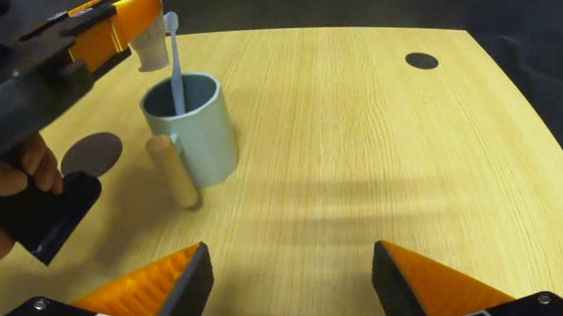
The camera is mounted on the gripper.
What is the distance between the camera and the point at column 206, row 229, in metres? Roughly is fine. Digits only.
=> 0.28
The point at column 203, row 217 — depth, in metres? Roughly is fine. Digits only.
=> 0.29
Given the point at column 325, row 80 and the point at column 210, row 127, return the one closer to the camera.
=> point at column 210, row 127
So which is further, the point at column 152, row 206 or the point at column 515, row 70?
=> point at column 515, row 70
